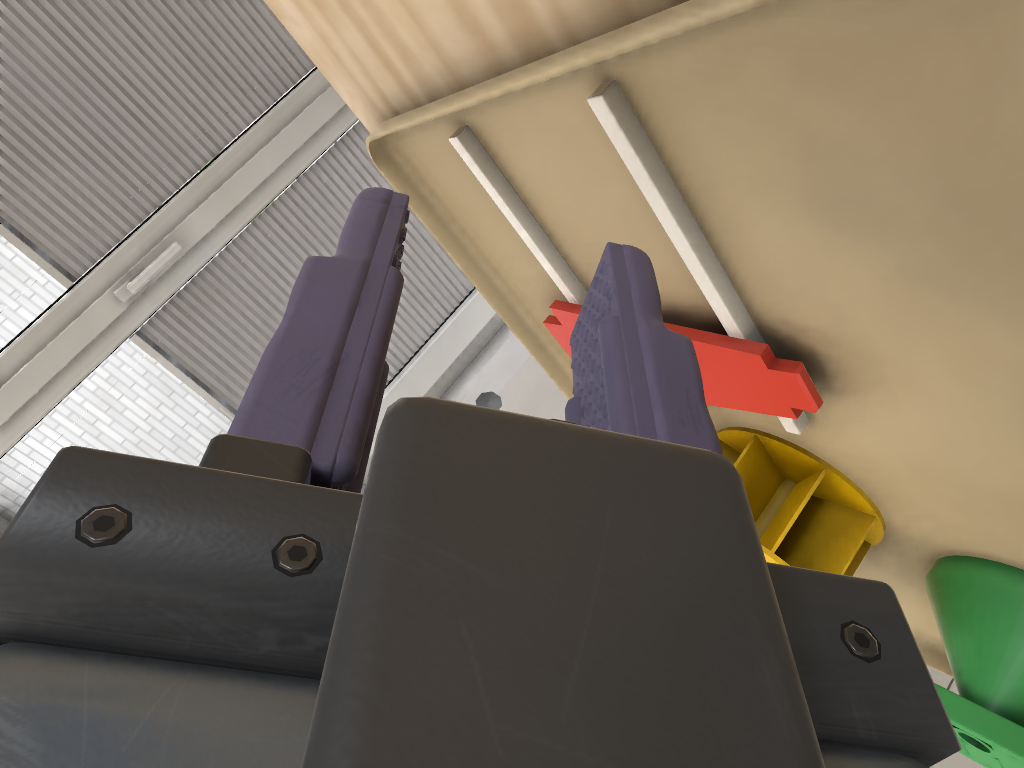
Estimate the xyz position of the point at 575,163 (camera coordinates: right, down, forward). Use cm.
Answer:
(2.6, -8.9, 28.0)

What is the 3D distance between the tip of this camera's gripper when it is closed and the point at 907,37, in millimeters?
107

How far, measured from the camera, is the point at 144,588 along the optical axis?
6.1cm

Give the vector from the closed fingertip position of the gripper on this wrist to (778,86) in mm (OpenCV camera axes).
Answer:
(76, -56, 33)

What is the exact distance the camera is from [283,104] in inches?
58.17

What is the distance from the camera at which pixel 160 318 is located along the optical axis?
1438 mm

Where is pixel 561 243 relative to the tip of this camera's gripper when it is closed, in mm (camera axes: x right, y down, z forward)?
(28, -44, 184)

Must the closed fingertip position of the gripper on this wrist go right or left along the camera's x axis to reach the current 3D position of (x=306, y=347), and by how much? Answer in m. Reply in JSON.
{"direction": "left", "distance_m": 0.027}

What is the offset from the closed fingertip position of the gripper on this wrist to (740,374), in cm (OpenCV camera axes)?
(10.1, 2.1, 13.8)

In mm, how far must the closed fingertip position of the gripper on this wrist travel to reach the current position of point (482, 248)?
259

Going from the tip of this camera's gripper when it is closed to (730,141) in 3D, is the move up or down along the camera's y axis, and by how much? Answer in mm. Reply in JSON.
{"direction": "up", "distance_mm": 50}

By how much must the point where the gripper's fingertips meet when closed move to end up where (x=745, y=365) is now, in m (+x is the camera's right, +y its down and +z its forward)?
(0.100, 0.018, 0.129)

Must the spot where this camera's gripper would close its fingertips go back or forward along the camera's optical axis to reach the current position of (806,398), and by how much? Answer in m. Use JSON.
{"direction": "forward", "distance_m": 0.119}

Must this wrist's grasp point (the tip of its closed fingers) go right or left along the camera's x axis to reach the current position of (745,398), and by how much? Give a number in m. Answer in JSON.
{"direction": "right", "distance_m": 0.107}

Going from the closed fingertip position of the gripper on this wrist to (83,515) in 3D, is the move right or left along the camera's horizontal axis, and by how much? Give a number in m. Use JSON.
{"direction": "left", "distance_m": 0.037}

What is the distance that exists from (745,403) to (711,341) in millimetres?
39

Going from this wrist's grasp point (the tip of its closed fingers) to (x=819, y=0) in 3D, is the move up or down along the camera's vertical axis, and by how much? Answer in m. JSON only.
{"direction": "up", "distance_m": 0.065}

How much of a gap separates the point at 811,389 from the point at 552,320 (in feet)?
0.51

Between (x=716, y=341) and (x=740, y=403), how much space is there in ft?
0.13

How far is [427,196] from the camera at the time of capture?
1.297 feet
